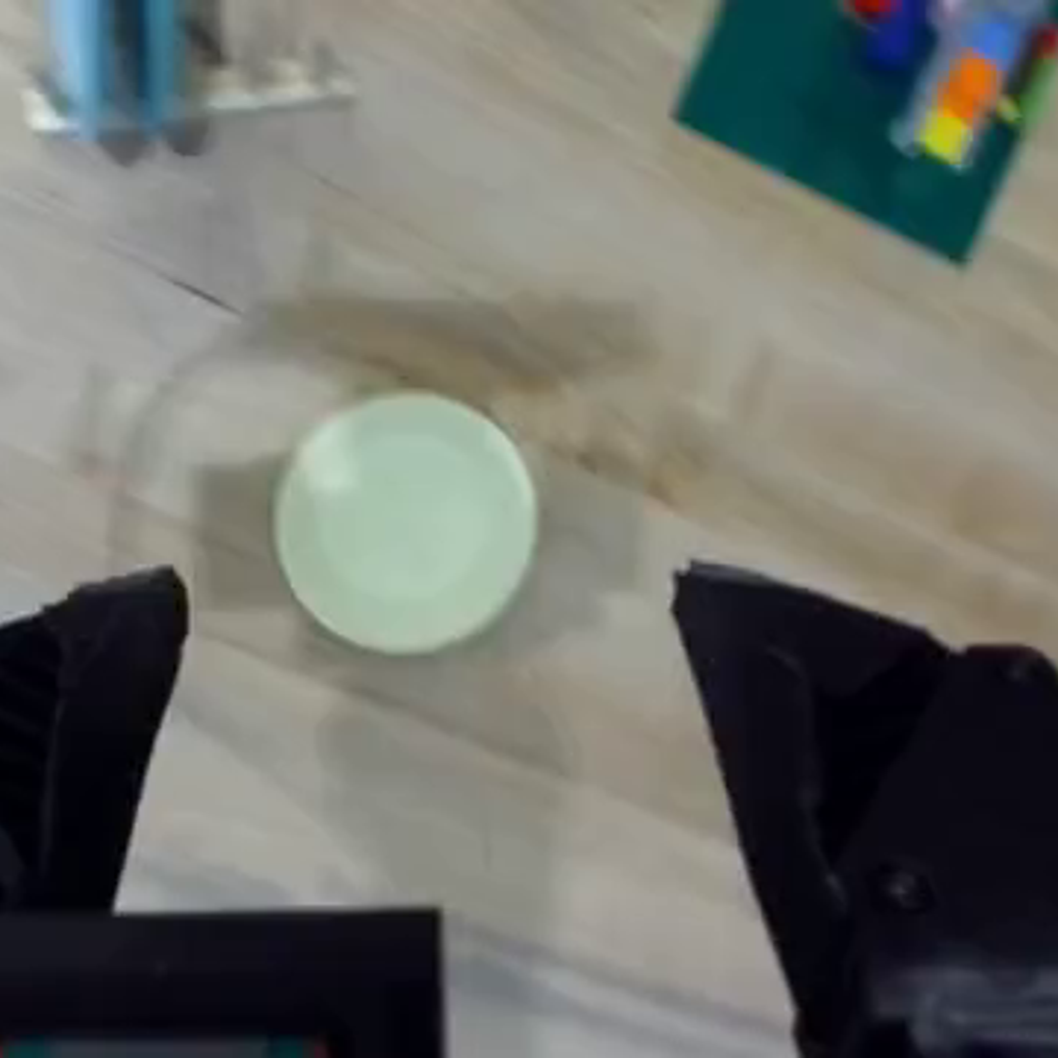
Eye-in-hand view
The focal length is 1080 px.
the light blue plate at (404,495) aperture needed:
11.3 centimetres
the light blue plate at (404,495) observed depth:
46.7 centimetres
